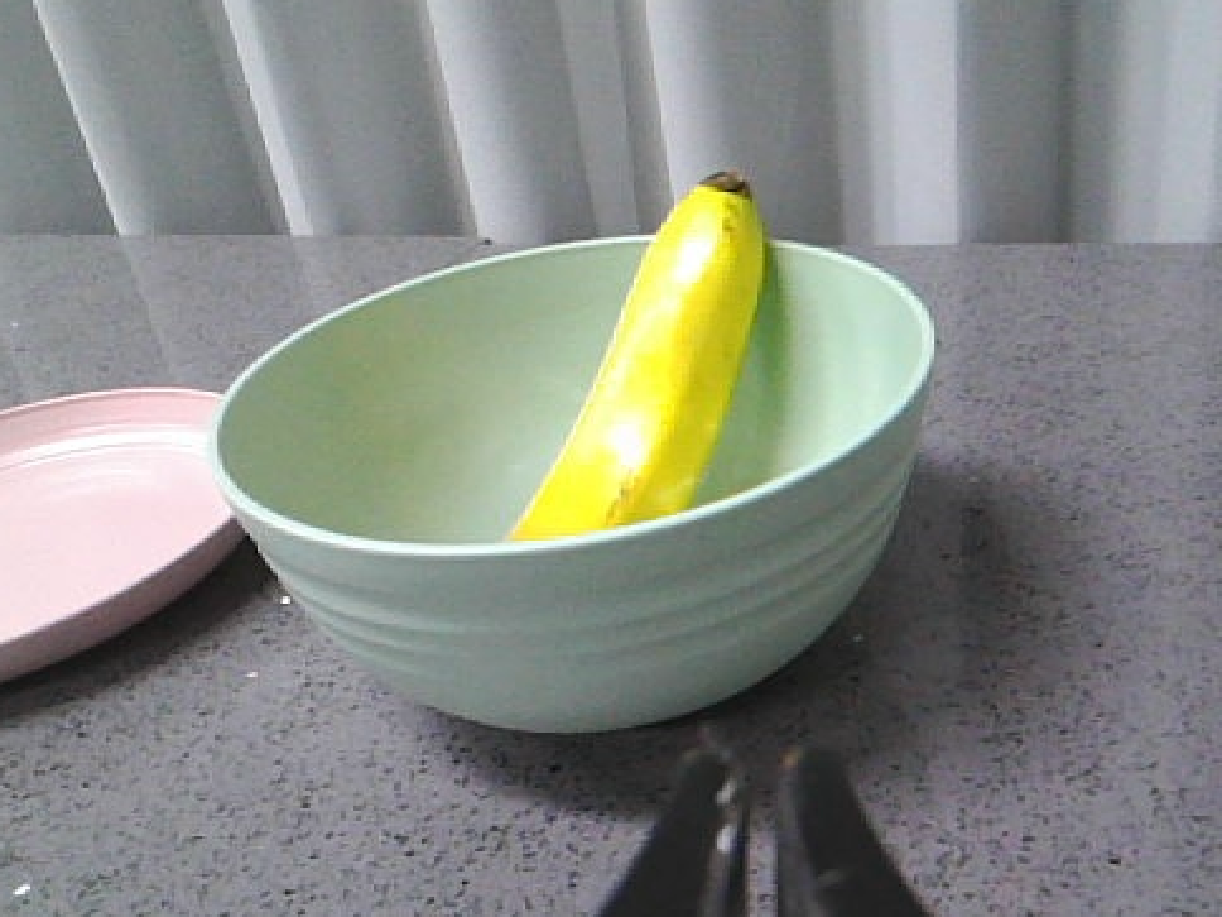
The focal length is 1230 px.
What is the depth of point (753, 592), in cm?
28.5
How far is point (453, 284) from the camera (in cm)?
41.8
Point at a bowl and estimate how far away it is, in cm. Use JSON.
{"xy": [379, 448], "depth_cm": 40.2}
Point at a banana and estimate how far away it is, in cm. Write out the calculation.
Location: (640, 448)
Endpoints: (610, 349), (728, 406)
Size in pixels = sqrt((728 - 610)^2 + (406 - 349)^2) = 131 px
Real size: about 4.2 cm
Depth = focal length * real size / size in pixels = 1230 * 4.2 / 131 = 39.4 cm
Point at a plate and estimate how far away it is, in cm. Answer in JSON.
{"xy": [77, 511], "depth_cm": 49.4}
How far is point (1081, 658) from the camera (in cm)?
35.9
